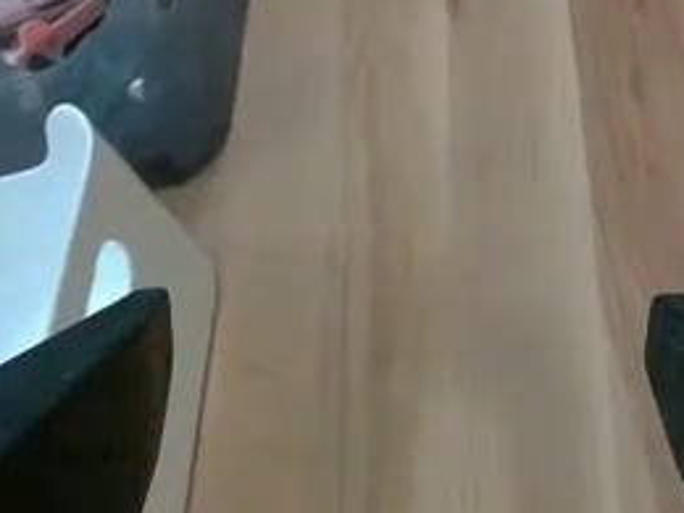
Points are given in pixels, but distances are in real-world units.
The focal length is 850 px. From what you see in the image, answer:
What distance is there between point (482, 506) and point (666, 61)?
146 mm

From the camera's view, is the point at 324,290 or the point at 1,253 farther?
the point at 1,253

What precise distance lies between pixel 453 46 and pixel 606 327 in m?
0.121

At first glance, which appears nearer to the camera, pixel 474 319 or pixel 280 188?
pixel 474 319

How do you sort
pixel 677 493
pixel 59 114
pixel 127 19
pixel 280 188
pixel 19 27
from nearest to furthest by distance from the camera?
pixel 677 493 < pixel 59 114 < pixel 127 19 < pixel 280 188 < pixel 19 27

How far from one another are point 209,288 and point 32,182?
0.069 m

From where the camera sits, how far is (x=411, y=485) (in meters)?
0.241

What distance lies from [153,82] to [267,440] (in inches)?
4.92

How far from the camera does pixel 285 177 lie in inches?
12.21

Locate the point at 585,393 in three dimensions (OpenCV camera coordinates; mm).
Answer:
(65, 36, 231)

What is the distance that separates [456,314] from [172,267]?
92mm

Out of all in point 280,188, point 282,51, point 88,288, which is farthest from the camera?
point 282,51

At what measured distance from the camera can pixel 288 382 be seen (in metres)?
0.273

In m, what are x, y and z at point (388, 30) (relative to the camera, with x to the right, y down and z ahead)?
(0.018, -0.086, 0.320)

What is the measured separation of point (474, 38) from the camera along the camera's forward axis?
30.0 centimetres

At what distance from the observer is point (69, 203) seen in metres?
0.233

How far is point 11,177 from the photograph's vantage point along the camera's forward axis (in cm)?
28.4

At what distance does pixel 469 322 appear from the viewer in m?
0.254

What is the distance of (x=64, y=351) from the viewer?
8.8 centimetres

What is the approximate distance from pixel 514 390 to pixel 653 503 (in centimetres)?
4.6

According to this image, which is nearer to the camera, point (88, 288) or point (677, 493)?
point (677, 493)

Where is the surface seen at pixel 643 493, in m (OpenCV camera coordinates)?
(0.074, 0.058, 0.214)

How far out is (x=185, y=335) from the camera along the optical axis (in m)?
0.277
